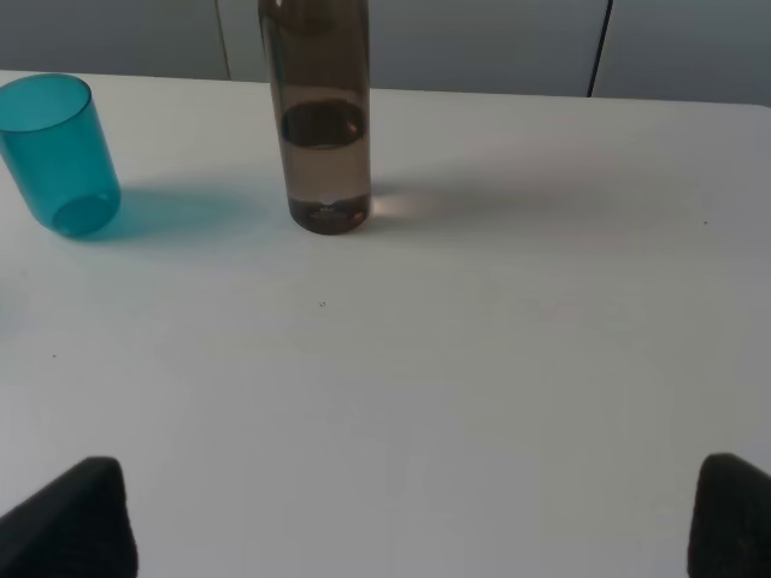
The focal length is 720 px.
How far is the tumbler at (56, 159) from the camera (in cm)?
48.3
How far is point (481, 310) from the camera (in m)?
0.48
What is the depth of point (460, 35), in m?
0.78
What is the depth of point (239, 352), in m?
0.46
